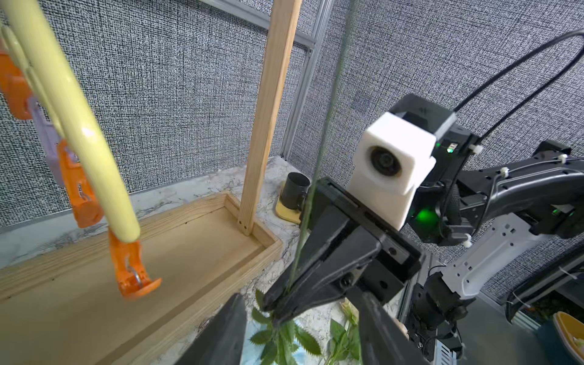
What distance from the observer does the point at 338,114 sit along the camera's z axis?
839mm

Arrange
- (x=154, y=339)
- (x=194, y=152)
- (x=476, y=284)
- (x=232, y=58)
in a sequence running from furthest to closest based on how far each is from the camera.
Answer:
(x=194, y=152) > (x=232, y=58) > (x=476, y=284) > (x=154, y=339)

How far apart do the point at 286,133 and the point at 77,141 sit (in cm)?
94.1

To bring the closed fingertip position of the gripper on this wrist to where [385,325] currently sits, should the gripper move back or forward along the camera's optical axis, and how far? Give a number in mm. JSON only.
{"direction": "back", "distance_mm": 22}

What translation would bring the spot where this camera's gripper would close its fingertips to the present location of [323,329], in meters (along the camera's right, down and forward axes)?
(0.053, 0.235, 0.338)

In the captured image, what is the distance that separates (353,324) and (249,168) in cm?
40.6

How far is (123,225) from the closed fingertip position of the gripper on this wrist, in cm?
9.8

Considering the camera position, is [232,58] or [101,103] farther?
[232,58]

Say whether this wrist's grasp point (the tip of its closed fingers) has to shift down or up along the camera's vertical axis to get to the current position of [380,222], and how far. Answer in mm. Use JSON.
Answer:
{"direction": "up", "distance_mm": 24}

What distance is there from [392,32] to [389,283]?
0.79m

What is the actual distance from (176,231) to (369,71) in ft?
2.55

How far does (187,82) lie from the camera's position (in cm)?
55.8

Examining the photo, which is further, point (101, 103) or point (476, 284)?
point (101, 103)

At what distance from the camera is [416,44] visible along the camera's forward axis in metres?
0.64

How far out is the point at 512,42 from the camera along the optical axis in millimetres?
522

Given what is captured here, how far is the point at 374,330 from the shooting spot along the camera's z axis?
75 millimetres

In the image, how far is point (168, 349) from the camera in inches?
13.03

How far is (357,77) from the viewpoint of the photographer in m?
0.76

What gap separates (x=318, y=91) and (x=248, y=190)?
578 millimetres

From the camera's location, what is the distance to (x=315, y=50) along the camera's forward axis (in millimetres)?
818

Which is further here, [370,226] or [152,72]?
[152,72]

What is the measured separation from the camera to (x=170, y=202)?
0.56m

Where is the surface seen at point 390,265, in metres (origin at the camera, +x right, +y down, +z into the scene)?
(0.069, 0.055, 0.152)

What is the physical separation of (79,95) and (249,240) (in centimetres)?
48.4

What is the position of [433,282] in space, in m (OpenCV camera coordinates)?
(0.316, 0.210, 0.475)

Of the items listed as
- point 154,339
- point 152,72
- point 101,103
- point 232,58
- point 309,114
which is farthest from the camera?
point 309,114

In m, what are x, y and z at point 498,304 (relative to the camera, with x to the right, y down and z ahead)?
(0.642, 0.357, 0.652)
